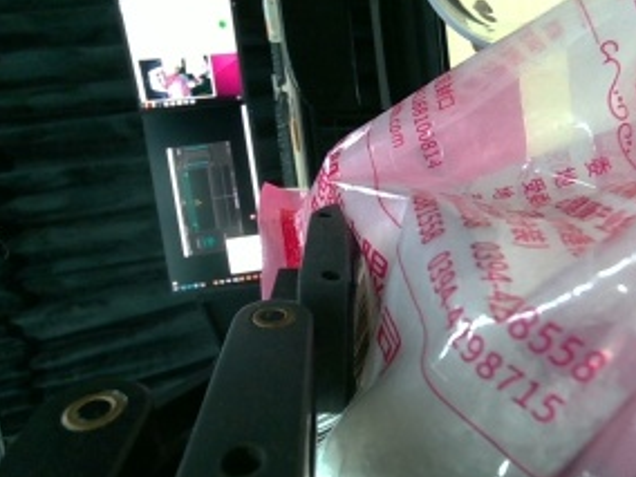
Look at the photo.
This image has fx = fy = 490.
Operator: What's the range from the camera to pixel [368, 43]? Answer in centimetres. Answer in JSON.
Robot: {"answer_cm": 144.7}
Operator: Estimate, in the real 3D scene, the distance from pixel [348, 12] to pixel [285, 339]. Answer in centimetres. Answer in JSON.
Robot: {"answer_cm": 149.8}
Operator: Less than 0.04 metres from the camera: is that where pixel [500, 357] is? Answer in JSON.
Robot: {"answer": false}
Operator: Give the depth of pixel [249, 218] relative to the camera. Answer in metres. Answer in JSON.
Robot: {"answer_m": 2.108}
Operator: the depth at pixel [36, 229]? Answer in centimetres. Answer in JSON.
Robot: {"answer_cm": 238.0}
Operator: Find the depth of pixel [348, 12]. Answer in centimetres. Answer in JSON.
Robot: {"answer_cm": 141.2}
